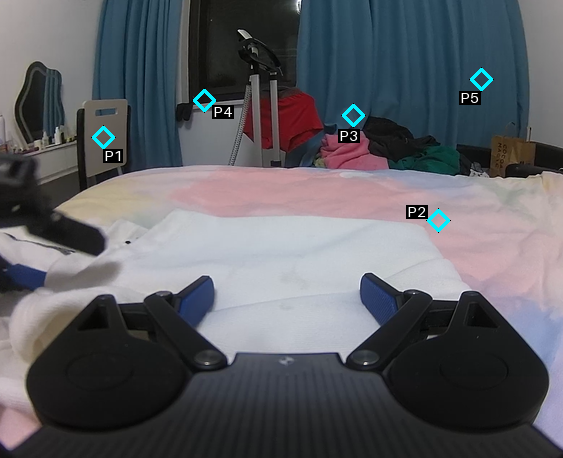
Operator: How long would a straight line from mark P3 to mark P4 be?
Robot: 102.1 centimetres
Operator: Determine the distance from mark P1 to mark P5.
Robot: 226.6 centimetres
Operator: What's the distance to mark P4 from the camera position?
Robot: 166.6 centimetres
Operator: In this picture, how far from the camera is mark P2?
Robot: 31.0 centimetres
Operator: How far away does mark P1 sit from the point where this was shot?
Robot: 108.7 centimetres
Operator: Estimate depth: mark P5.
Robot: 116.7 centimetres
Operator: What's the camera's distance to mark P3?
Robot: 141.0 centimetres
